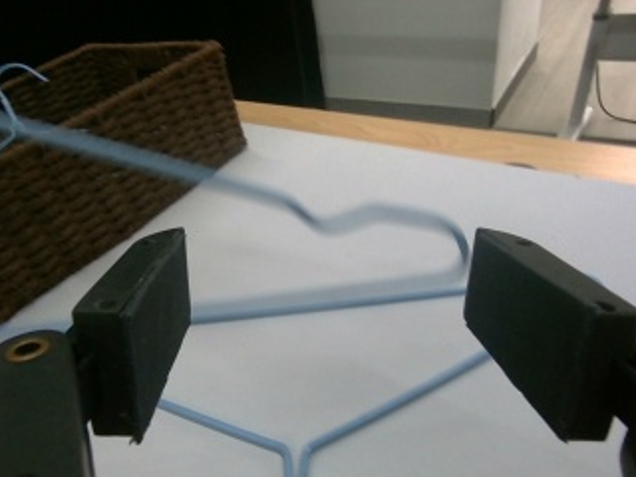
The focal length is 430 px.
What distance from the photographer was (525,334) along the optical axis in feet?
0.28

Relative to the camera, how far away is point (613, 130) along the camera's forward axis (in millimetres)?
1573

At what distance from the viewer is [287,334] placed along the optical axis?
11.49 inches

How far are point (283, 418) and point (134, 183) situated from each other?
0.26 meters

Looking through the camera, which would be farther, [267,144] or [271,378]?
[267,144]

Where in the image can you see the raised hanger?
(165,169)

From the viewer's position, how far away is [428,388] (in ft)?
0.82

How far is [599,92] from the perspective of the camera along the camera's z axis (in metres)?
1.79

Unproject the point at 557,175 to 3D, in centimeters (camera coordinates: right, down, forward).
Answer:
(20.4, -5.4, 38.4)

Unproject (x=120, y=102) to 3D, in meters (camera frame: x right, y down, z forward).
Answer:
(-0.173, -0.119, 0.366)

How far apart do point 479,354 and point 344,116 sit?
0.40m

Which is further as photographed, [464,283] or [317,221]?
[317,221]

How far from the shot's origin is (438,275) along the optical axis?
31.5 centimetres

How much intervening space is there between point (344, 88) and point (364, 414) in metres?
1.78

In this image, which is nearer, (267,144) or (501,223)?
(501,223)

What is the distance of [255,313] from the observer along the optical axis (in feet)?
1.02

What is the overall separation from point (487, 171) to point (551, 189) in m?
0.06

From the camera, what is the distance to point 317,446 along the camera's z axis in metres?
0.23
